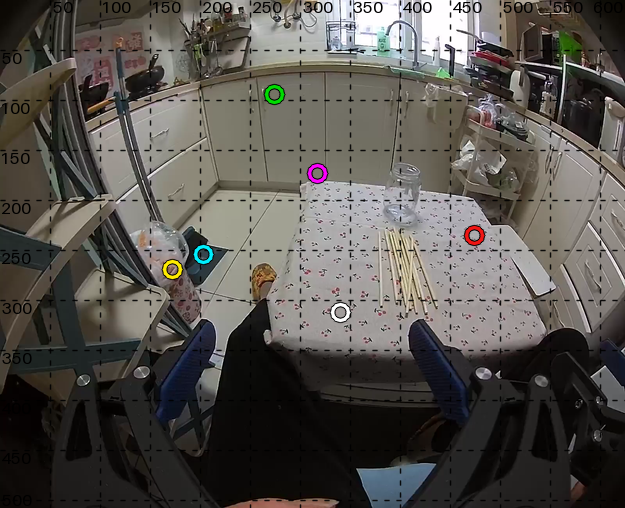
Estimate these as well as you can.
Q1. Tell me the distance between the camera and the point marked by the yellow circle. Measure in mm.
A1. ~680 millimetres

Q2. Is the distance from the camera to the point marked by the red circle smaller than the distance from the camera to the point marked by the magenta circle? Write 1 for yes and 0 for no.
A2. 1

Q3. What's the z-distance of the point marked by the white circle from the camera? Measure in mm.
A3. ~365 millimetres

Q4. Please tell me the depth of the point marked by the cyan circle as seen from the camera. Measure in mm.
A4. ~1033 millimetres

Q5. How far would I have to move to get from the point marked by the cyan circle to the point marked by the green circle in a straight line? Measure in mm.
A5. ~914 millimetres

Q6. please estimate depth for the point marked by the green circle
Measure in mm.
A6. ~1084 millimetres

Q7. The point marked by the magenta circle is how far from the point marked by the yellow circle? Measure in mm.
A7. ~1009 millimetres

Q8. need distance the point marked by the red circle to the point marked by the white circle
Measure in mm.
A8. ~412 millimetres

